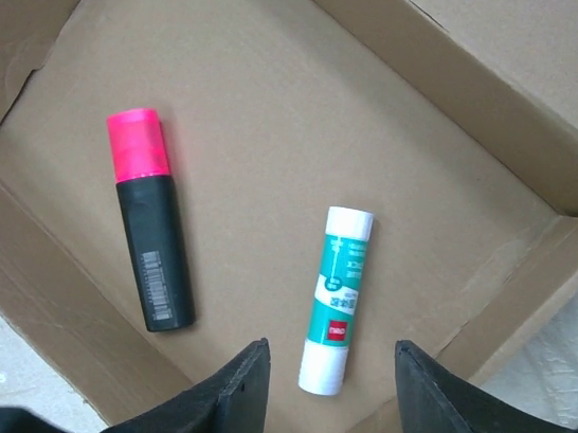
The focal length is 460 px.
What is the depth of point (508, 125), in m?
0.168
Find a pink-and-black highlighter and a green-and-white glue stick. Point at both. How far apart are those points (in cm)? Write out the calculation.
Pink-and-black highlighter: at (144, 183), depth ≈ 21.3 cm
Green-and-white glue stick: at (347, 231), depth ≈ 19.6 cm
Gap across the image ≈ 9.7 cm
Depth gap = 21.3 - 19.6 = 1.7 cm
Total distance = sqrt(gap across the image^2 + depth gap^2) = sqrt(9.7^2 + 1.7^2) = 9.8 cm
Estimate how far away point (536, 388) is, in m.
0.205
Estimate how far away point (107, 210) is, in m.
0.235
